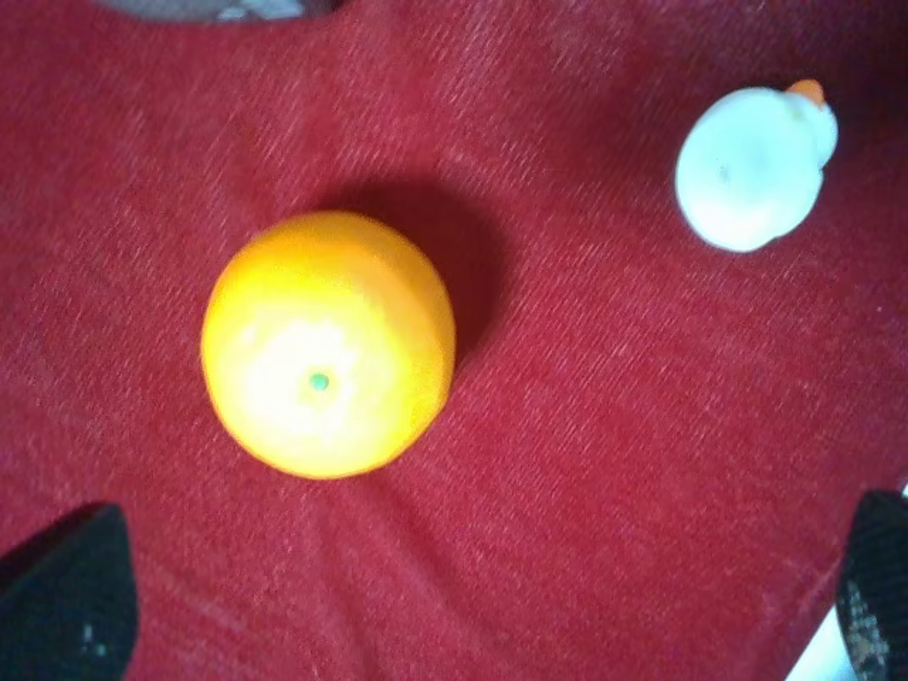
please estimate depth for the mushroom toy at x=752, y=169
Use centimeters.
26.3 cm

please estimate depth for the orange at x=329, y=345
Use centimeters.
23.3 cm

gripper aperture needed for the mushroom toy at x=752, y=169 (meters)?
0.043 m

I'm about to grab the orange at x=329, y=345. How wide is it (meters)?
0.073 m

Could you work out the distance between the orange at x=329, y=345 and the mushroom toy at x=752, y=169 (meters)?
0.138 m

